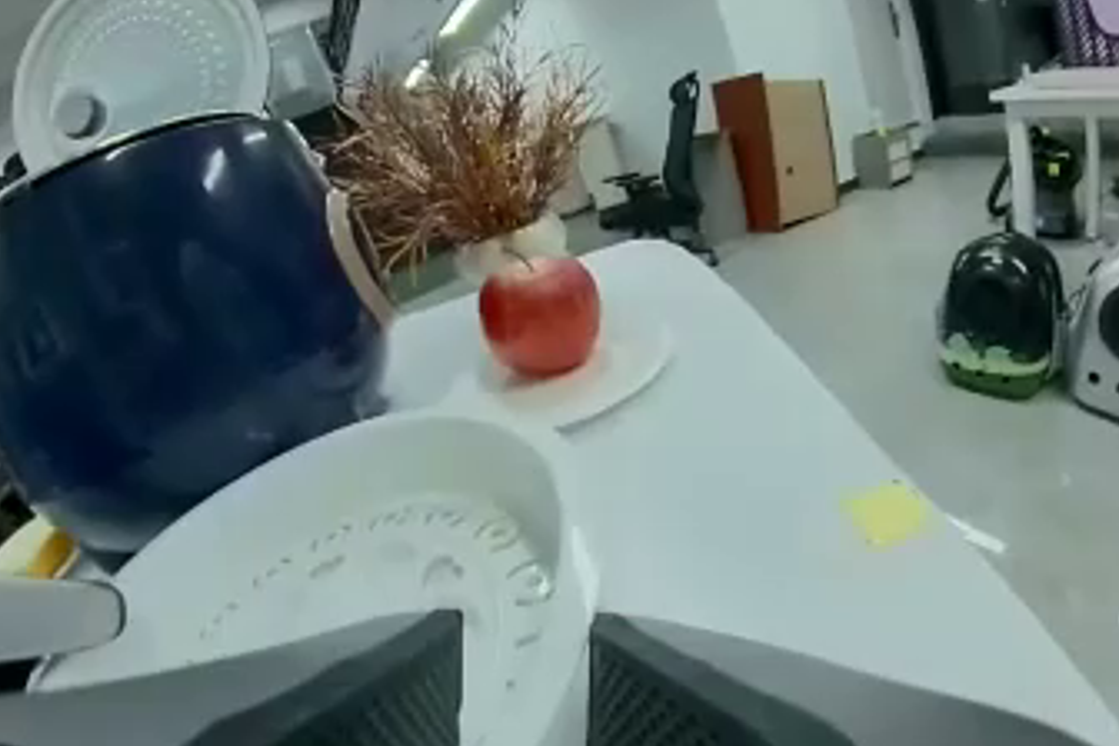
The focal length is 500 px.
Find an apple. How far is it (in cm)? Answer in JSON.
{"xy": [544, 301], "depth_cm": 29.2}
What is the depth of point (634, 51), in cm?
321.5
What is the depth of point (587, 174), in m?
4.07
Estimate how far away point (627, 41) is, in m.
3.21
